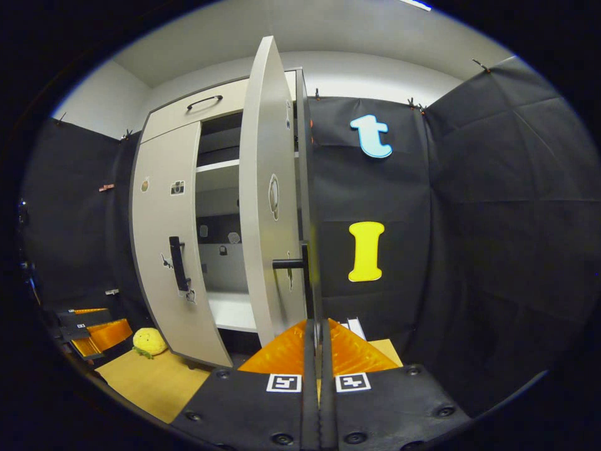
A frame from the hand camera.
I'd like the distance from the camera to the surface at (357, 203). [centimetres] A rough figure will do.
80
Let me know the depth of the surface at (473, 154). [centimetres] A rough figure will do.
52
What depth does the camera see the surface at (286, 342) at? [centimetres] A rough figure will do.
10
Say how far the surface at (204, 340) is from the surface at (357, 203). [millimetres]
780
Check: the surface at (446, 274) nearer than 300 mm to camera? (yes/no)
No
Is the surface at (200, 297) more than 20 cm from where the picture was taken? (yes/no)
Yes
